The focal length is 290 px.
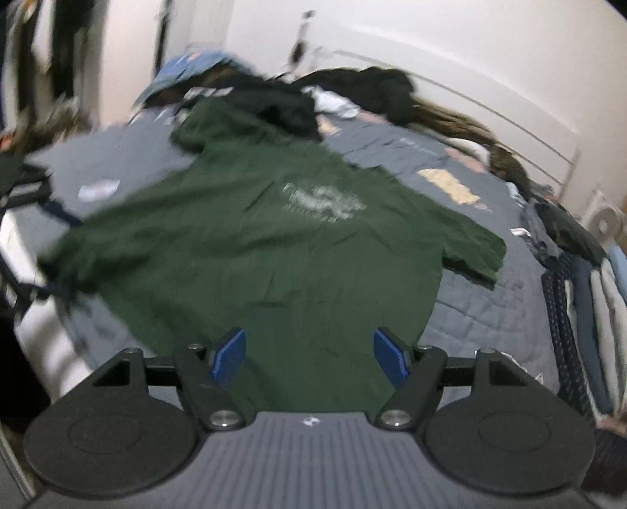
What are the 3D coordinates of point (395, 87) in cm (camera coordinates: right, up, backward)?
(44.7, 92.1, -127.6)

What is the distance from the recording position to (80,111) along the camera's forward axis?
4.712 ft

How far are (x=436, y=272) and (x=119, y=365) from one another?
429 millimetres

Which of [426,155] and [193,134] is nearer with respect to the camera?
[193,134]

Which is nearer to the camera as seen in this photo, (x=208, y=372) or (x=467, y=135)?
(x=208, y=372)

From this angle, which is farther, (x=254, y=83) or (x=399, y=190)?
(x=254, y=83)

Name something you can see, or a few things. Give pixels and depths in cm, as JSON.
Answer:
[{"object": "white headboard", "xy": [510, 118], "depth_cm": 128.7}, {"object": "blue garment", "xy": [188, 71], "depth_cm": 96.0}]

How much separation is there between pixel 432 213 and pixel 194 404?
1.932 feet

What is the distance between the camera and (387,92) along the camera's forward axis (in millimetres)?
1290

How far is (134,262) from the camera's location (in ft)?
0.98

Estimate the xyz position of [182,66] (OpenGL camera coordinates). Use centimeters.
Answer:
(-56.1, 87.0, -97.9)

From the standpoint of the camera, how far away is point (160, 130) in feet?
2.10

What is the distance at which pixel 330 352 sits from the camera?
0.28 m

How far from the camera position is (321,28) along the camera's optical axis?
1.58 meters

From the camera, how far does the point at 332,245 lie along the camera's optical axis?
0.41 m

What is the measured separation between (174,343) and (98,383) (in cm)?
20.4

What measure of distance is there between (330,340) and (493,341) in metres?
0.25

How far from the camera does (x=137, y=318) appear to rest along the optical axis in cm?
25.5
